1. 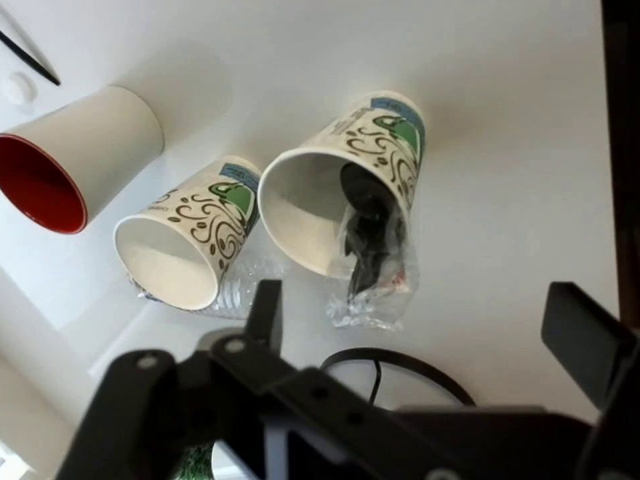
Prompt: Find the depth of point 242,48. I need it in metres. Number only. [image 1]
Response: 0.351

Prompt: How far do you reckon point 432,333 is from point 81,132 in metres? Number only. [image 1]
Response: 0.338

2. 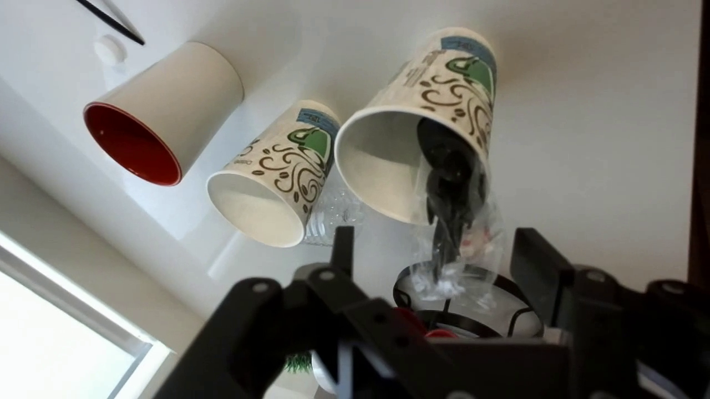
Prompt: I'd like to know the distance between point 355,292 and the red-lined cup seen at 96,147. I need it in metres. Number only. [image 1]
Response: 0.254

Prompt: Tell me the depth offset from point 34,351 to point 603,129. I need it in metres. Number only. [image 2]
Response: -0.564

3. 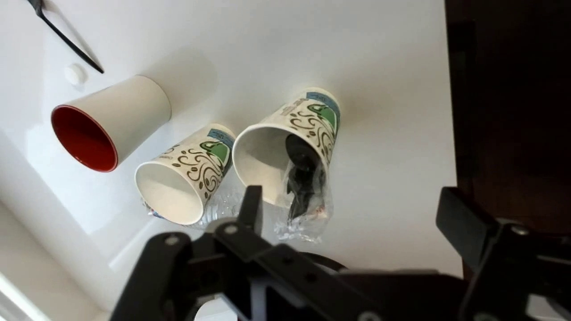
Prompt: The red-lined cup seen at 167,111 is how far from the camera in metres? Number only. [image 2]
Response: 0.313

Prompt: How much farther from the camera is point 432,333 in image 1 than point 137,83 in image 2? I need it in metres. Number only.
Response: 0.136

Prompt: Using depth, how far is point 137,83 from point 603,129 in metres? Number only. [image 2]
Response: 0.345

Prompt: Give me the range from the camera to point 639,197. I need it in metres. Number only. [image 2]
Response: 0.309

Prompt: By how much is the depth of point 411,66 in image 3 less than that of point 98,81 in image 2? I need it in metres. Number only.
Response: 0.171

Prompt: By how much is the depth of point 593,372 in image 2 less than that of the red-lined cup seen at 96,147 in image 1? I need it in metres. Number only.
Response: 0.288

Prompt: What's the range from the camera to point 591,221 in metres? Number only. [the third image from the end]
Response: 0.331

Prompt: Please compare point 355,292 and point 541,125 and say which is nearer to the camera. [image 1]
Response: point 355,292

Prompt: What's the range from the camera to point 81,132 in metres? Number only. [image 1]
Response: 0.358

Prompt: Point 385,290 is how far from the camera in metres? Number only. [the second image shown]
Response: 0.570

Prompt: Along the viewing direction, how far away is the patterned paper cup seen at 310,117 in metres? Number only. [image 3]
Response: 0.287

